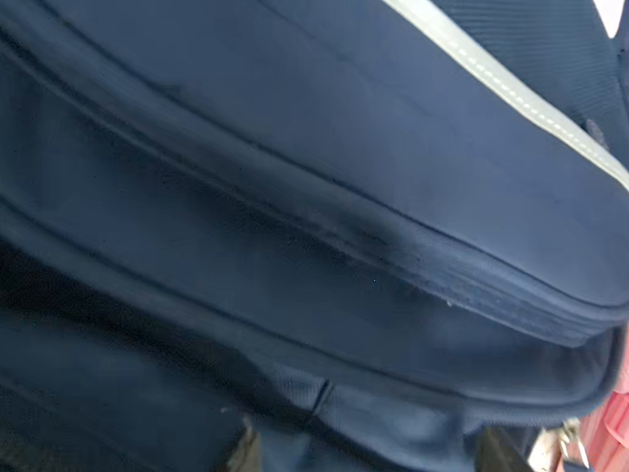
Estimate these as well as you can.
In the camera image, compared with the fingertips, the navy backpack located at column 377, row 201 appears higher.
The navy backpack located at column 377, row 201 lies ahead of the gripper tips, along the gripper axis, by 2.0 cm.
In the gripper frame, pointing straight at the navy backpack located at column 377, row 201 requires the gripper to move up.
